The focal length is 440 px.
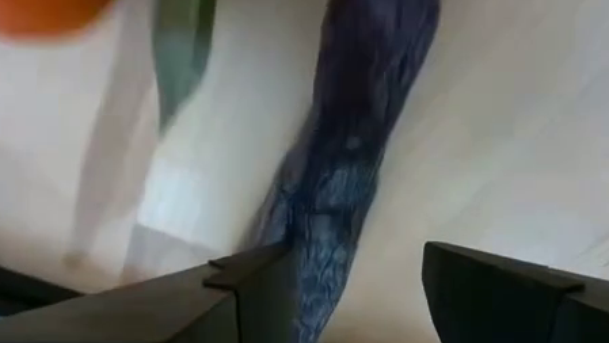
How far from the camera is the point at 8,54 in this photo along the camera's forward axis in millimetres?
122

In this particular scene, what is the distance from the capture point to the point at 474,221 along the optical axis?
14.2 centimetres

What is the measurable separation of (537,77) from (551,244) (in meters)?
0.068

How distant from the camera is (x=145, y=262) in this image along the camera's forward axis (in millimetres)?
182

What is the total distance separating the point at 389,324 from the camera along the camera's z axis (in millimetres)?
192

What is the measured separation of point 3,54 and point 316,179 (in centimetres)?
9.1

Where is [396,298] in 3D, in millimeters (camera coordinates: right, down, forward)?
(38, 53, 178)

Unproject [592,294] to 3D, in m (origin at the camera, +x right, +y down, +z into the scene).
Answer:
(0.041, 0.018, 0.060)

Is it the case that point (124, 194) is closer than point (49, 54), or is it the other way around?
point (49, 54)

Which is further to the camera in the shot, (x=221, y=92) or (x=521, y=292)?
(x=221, y=92)

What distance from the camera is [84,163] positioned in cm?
14.8

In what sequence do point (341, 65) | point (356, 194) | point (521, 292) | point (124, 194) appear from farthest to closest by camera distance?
point (124, 194), point (356, 194), point (341, 65), point (521, 292)

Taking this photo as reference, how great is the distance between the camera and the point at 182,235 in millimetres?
167

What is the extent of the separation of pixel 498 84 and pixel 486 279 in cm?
5.3

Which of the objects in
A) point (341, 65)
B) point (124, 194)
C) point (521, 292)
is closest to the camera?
point (521, 292)

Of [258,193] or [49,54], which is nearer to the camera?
[49,54]

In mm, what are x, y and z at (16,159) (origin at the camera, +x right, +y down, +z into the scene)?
(-97, -4, 151)

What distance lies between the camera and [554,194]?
0.129m

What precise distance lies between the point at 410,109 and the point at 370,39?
25 mm

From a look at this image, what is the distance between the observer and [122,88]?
0.124 m

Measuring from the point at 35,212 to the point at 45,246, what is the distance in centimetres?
2.2

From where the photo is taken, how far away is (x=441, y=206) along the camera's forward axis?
0.460ft
